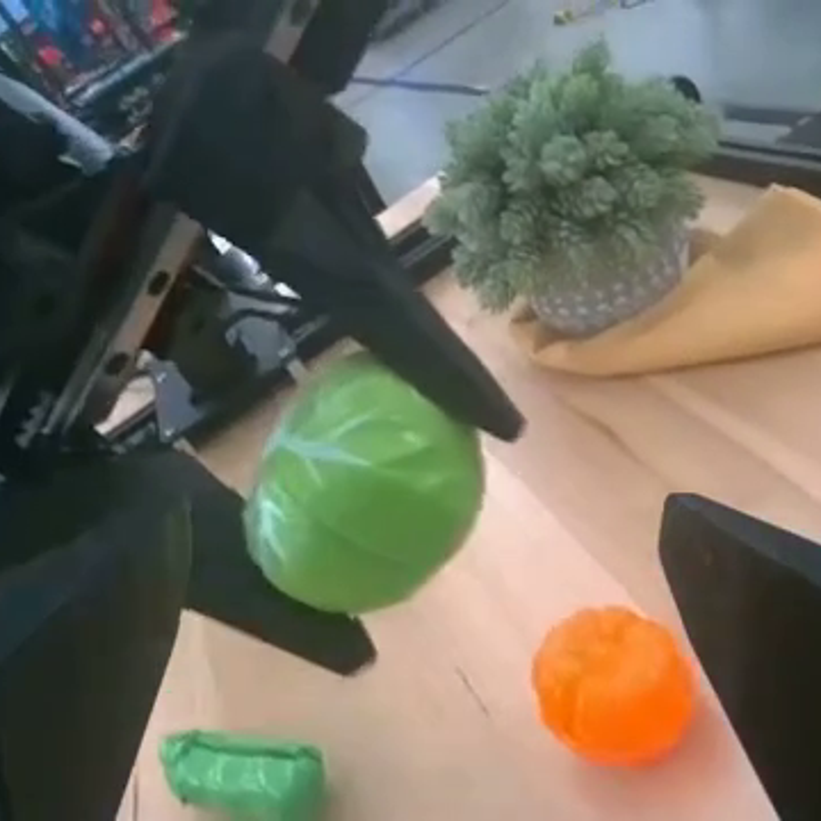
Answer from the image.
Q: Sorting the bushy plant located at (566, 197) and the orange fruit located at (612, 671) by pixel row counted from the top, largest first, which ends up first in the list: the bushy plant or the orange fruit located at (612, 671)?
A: the orange fruit
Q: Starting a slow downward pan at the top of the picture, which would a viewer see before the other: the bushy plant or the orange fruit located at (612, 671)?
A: the bushy plant
